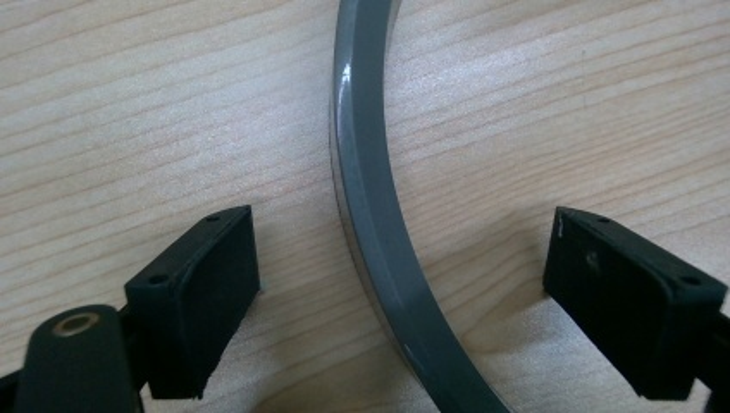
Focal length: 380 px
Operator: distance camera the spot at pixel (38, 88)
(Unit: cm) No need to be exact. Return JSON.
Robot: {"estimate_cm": 11}
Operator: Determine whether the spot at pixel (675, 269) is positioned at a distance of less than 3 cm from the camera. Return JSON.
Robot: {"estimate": false}
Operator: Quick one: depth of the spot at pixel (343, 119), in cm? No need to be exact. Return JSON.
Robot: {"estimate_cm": 8}
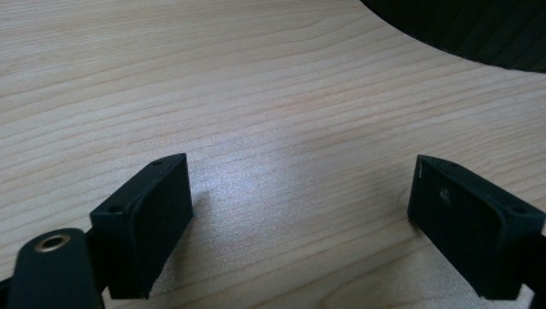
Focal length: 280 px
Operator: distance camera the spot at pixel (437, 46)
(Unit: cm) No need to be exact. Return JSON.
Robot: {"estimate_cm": 14}
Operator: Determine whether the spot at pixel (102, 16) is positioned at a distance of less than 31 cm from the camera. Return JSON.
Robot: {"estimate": true}
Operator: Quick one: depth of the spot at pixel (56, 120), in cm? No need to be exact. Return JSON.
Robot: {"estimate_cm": 12}
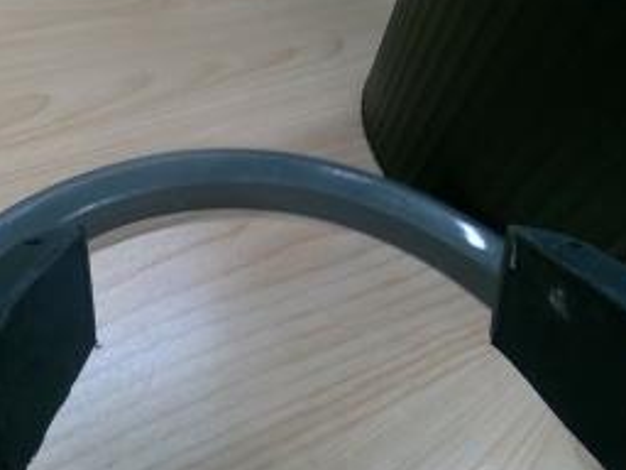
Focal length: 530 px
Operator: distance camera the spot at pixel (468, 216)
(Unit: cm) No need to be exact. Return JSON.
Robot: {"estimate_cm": 22}
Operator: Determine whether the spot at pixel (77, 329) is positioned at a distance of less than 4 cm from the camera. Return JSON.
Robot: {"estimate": false}
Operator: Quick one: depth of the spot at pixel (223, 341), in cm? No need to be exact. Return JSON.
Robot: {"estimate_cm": 18}
